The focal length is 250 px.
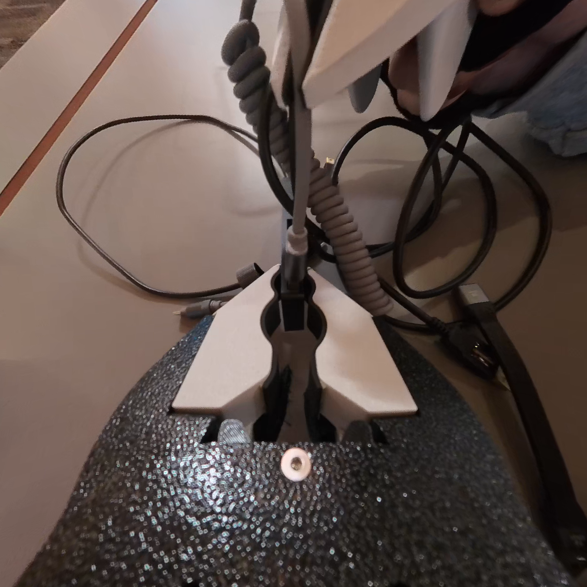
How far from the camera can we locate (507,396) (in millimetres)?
136

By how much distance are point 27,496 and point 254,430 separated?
0.459 feet

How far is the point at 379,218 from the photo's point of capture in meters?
0.187

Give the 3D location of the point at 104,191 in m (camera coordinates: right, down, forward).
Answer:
(-0.178, -0.096, 0.231)

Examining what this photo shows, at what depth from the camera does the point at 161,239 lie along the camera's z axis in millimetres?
204

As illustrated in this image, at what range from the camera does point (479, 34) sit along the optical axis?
8.8 cm

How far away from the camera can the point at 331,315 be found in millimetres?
95

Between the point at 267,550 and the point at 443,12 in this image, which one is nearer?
the point at 267,550

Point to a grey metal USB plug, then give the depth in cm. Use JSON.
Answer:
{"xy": [294, 260], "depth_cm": 9.9}

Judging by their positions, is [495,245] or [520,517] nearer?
[520,517]

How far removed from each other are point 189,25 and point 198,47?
0.192 ft

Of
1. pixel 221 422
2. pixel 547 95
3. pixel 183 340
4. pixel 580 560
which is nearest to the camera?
pixel 221 422

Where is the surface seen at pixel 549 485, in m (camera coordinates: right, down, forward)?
(0.119, 0.089, 0.115)

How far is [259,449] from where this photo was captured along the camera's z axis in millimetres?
52

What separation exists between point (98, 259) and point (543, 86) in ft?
1.047

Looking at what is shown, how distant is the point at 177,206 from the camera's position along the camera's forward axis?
21.4cm

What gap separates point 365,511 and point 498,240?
0.195m

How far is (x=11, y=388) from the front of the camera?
171mm

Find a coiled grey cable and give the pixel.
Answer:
(336, 219)
